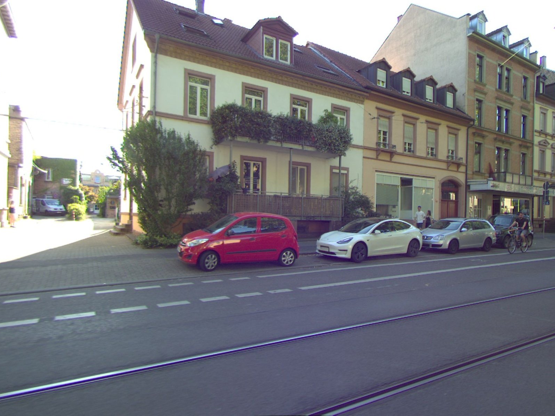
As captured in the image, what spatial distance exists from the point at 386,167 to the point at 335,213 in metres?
6.00

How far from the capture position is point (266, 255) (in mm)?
10046

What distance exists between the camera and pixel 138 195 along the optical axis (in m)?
13.0

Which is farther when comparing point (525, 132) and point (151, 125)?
point (525, 132)

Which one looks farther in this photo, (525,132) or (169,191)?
(525,132)

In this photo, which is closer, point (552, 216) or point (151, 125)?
point (151, 125)

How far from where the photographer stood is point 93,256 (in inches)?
399

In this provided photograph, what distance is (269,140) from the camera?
15.5 m

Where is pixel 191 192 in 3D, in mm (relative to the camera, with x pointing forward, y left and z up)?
(14818, 3654, 631)

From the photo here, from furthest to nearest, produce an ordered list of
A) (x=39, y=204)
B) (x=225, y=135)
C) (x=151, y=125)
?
(x=39, y=204)
(x=225, y=135)
(x=151, y=125)

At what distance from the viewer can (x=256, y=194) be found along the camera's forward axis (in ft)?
49.7

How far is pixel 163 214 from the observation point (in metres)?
13.0

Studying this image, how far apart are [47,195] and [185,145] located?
4392 centimetres

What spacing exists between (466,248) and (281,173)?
9425 millimetres

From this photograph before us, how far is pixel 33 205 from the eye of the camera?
43.2m

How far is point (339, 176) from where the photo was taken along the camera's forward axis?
1942cm

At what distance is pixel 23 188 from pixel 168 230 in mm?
28209

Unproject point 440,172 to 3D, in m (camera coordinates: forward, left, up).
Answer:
(23.76, -11.65, 2.47)

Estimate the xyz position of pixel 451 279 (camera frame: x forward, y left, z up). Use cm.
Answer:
(775, -407, -161)

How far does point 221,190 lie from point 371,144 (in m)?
10.4

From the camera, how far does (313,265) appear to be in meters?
10.0

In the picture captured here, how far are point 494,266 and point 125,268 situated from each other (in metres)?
10.3

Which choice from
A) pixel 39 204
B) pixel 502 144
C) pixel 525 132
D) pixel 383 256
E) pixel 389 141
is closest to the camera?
pixel 383 256
